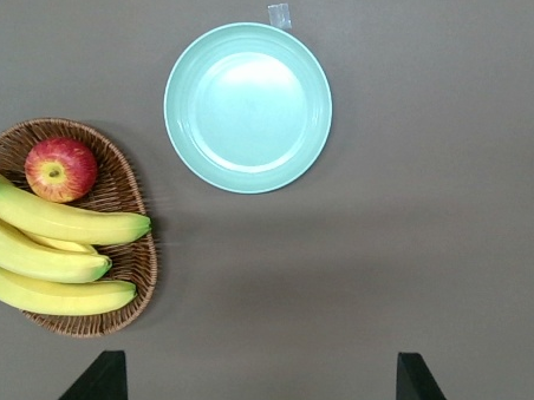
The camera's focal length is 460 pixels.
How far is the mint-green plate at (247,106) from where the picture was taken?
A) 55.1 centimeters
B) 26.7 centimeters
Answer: A) 55.1 centimeters
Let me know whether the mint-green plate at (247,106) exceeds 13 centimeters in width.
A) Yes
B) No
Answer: A) Yes
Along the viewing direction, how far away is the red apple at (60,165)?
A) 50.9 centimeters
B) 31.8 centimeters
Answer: A) 50.9 centimeters
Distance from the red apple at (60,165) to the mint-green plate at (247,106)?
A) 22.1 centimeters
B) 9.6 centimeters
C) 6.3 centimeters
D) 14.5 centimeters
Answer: A) 22.1 centimeters
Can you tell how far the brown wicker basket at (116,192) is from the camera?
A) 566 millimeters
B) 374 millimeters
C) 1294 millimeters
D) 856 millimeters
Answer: A) 566 millimeters
